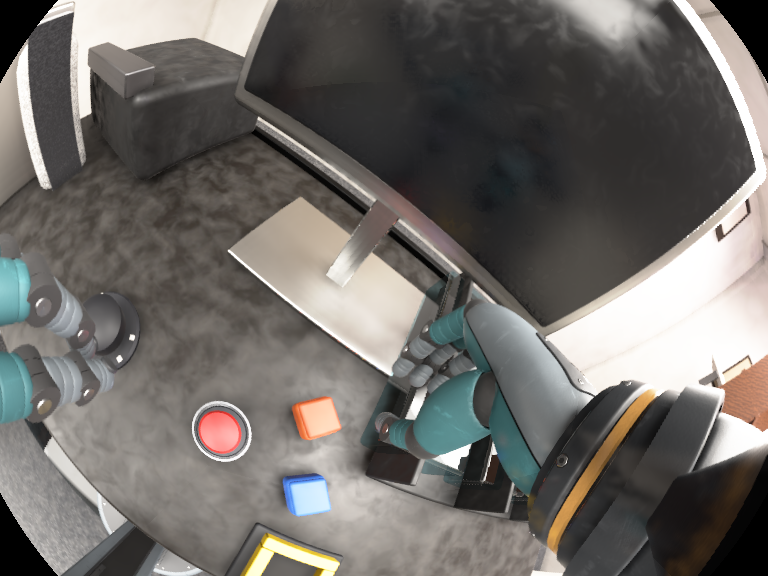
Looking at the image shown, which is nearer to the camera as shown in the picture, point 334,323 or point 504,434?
point 504,434

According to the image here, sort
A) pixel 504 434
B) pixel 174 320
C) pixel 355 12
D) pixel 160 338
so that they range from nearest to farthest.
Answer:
pixel 504 434 → pixel 355 12 → pixel 160 338 → pixel 174 320

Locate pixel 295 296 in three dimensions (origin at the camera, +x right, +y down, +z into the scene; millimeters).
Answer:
(-145, 14, 414)

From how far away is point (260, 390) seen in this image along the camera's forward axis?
1.068 feet

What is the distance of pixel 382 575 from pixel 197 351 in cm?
45.9

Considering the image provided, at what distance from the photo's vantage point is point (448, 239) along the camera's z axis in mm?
321

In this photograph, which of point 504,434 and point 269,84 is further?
point 269,84

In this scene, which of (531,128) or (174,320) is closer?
(531,128)

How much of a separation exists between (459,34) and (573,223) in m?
0.224

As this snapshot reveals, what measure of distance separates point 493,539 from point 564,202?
65.5cm

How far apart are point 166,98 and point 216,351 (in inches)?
17.37

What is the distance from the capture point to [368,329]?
458 millimetres

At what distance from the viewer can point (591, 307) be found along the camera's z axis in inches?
11.33

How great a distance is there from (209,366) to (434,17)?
489 mm

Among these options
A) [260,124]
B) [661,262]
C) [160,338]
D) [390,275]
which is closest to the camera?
[661,262]

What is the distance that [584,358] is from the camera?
2084 mm

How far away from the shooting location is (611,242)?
0.705 feet

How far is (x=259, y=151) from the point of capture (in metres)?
0.555

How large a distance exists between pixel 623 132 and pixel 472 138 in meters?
0.160

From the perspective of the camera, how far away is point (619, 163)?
16.3 cm

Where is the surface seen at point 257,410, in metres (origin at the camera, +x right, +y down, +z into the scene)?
(-0.176, 0.171, 0.309)

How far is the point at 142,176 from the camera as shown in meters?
0.326

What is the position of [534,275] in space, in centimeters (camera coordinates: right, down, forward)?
(18.6, -1.5, 28.7)
